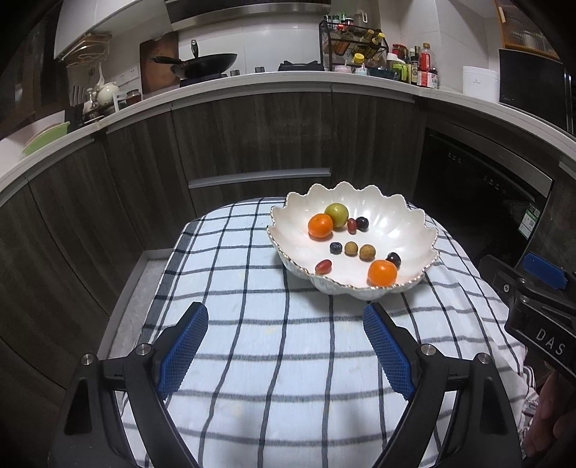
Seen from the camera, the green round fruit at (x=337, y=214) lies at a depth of 39.4cm.
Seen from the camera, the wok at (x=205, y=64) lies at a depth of 65.7cm.
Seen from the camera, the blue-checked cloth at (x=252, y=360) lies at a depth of 23.6cm.
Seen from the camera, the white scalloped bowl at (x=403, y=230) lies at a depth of 37.2cm.
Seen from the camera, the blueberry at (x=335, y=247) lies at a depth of 36.0cm.
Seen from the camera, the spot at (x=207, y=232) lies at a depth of 43.8cm.
